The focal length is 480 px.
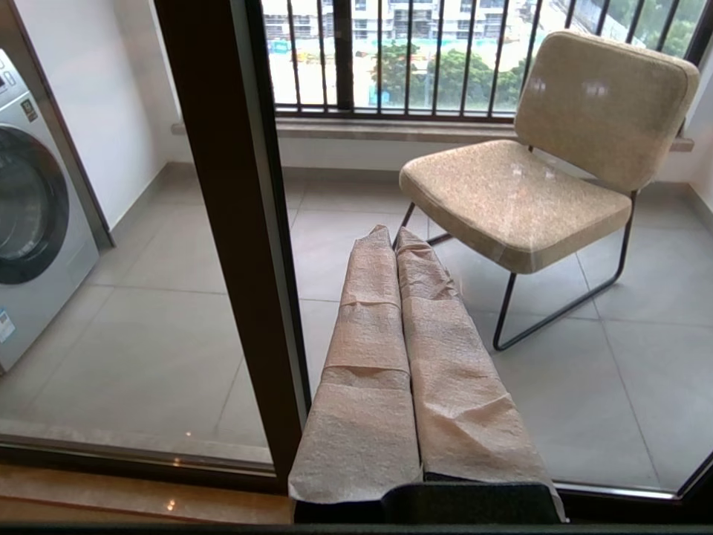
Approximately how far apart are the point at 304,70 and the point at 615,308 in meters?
1.531

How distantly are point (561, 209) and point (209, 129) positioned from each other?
1.155 m

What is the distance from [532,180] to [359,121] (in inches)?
33.34

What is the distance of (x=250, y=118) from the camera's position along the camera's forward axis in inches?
22.46

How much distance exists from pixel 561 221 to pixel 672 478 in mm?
718

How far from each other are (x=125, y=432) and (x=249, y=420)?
0.327 m

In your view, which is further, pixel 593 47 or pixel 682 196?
pixel 682 196

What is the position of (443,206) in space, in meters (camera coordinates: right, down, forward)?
(0.265, -0.184, 1.494)

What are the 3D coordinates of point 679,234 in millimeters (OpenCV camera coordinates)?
(1265, -129, 1894)

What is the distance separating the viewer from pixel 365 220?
1.989m

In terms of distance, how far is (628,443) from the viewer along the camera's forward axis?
128.3 cm

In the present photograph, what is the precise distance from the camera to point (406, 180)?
161.7 cm

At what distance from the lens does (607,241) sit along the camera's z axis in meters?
1.864

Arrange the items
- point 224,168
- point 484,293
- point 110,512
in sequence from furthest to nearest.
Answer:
point 484,293 > point 110,512 > point 224,168

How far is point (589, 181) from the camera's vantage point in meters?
1.602

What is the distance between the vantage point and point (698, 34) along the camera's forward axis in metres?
1.865

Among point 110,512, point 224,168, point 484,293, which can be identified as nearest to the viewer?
point 224,168

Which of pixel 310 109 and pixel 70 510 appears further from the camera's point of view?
pixel 310 109

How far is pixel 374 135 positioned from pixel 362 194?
25.4cm

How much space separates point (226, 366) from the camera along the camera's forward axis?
1398 millimetres

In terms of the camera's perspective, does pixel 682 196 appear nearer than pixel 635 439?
No

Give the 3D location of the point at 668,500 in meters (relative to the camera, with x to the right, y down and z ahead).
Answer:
(0.692, 0.516, 1.054)

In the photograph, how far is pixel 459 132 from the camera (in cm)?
200.3
